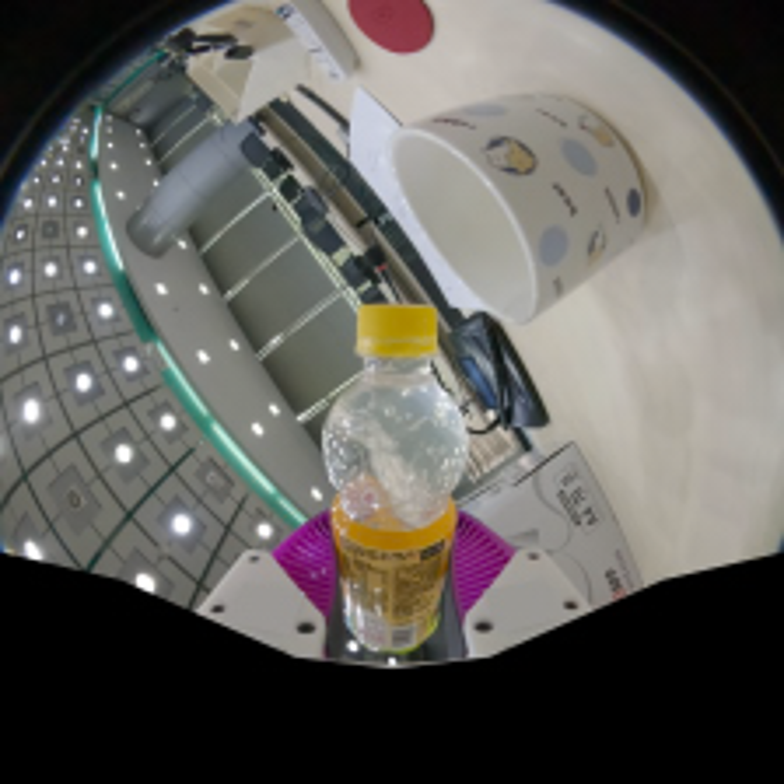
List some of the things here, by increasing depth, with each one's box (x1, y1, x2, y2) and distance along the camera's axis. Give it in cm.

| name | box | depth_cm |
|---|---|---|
| white patterned cup | [385, 94, 644, 322] | 6.2 |
| white paper sheet | [350, 88, 483, 308] | 27.4 |
| white printed box | [462, 444, 644, 609] | 34.6 |

